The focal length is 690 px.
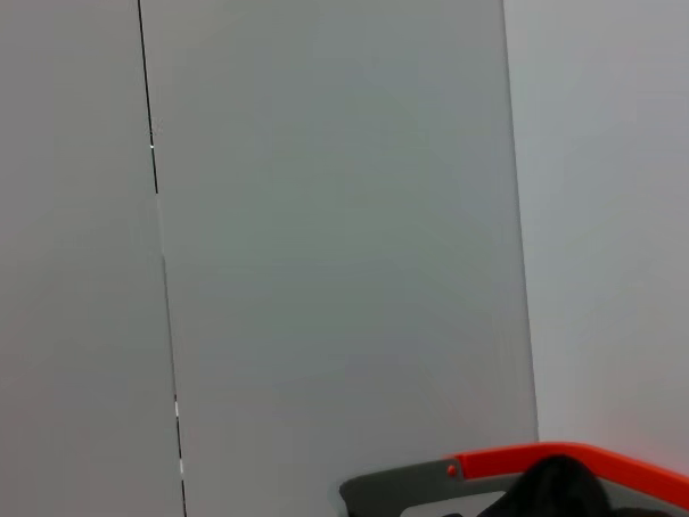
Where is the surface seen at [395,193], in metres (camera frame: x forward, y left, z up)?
(0.704, -0.052, 0.067)

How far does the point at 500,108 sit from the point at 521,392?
0.303 meters

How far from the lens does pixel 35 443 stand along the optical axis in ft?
2.095

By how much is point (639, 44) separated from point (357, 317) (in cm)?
35.1

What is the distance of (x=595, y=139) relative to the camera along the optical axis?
0.608m

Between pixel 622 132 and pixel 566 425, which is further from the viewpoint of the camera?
pixel 566 425

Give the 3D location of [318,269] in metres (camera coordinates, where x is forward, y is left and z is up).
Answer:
(0.689, 0.026, -0.011)

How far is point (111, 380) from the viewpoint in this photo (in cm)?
65.1

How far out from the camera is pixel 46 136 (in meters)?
0.632

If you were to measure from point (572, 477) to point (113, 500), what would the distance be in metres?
0.421

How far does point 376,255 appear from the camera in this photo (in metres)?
0.702

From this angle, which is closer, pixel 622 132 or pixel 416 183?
pixel 622 132

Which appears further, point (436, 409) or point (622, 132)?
point (436, 409)

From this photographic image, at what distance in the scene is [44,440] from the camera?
25.20 inches

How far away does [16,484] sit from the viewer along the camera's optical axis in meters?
0.636

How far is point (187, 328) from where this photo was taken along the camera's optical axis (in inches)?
26.13

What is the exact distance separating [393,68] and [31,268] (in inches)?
15.51

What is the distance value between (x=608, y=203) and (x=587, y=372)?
0.165 meters

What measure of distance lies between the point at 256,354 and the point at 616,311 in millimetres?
336

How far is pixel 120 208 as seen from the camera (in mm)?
648

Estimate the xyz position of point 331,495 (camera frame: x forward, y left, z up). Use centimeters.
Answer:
(69.5, 1.3, -23.9)
